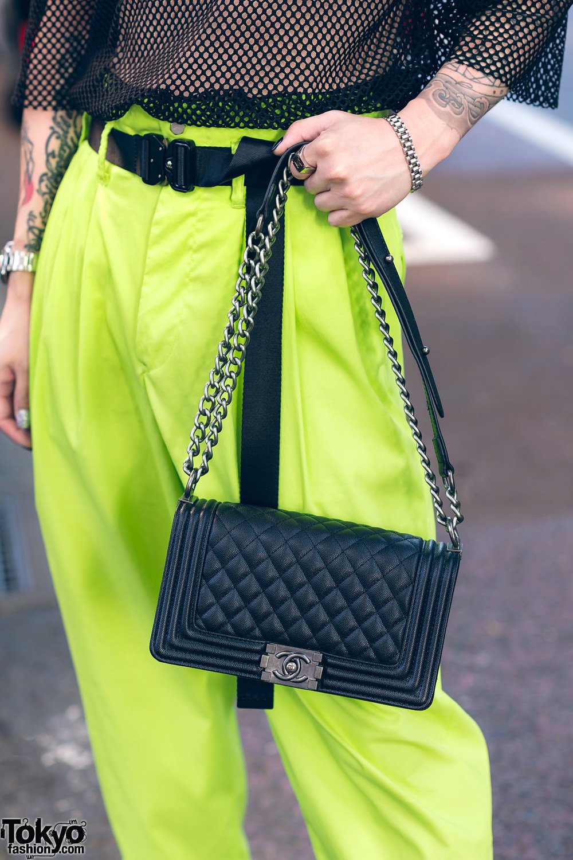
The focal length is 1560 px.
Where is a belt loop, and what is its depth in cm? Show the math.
Position in the image: (237, 185)
Endpoints: (235, 140), (239, 208)
Size in pixels = sqrt((239 - 235)**2 + (208 - 140)**2) = 68 px
Physical size ~ 6.0 cm
Depth = focal length * physical size / size in pixels = 1560 * 6.0 / 68 = 137.6 cm
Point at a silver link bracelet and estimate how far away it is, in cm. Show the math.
Position in the image: (407, 149)
Endpoints: (392, 110), (420, 187)
Size in pixels = sqrt((420 - 392)**2 + (187 - 110)**2) = 82 px
Physical size ~ 7.1 cm
Depth = focal length * physical size / size in pixels = 1560 * 7.1 / 82 = 135.1 cm
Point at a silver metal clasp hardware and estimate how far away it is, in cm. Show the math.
Position in the image: (291, 667)
Endpoints: (261, 660), (321, 672)
Size in pixels = sqrt((321 - 261)**2 + (672 - 660)**2) = 61 px
Physical size ~ 5.5 cm
Depth = focal length * physical size / size in pixels = 1560 * 5.5 / 61 = 140.7 cm
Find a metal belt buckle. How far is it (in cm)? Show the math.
Position in the image: (168, 161)
Endpoints: (141, 144), (193, 179)
Size in pixels = sqrt((193 - 141)**2 + (179 - 144)**2) = 63 px
Physical size ~ 5.6 cm
Depth = focal length * physical size / size in pixels = 1560 * 5.6 / 63 = 138.7 cm
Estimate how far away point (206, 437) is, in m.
1.41
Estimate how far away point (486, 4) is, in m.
1.38
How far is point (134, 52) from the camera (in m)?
1.45
